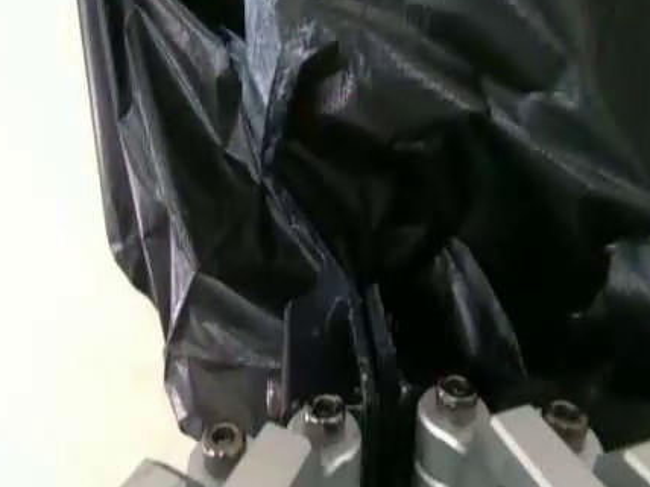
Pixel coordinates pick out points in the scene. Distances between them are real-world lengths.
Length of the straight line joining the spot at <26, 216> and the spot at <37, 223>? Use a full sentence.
The actual distance between the spot at <26, 216> and the spot at <37, 223> is close to 7 mm.
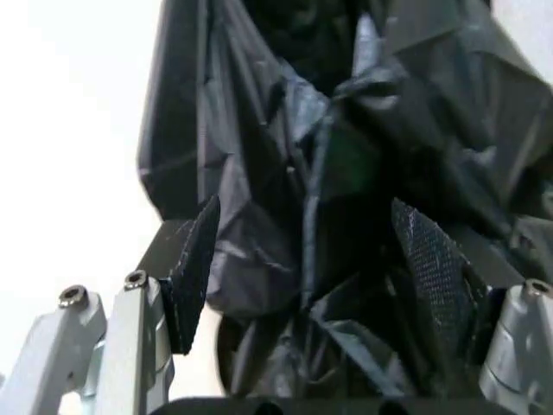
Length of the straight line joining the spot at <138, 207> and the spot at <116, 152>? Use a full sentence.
The actual distance between the spot at <138, 207> and the spot at <116, 152> is close to 48 mm.
